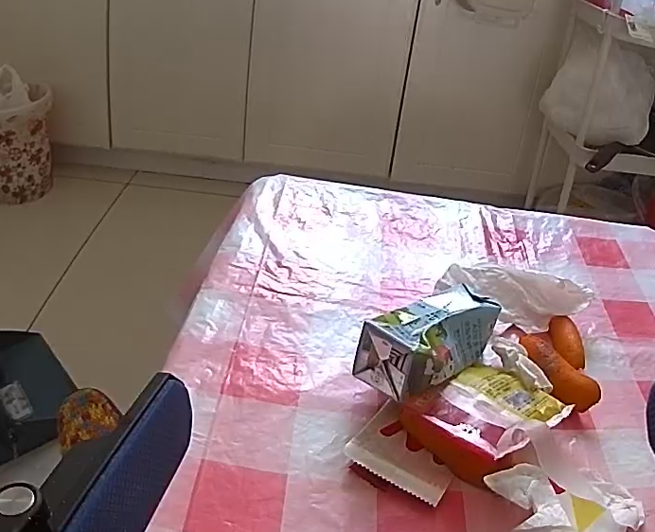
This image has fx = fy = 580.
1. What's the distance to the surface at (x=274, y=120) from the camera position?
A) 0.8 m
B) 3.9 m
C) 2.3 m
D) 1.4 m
D)
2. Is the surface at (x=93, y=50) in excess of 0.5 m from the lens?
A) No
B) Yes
B)
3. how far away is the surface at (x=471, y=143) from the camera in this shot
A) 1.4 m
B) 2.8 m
A)
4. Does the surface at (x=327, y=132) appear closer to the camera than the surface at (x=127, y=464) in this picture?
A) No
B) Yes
A)
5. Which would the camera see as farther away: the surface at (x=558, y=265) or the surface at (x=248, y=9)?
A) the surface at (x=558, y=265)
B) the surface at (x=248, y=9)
B)
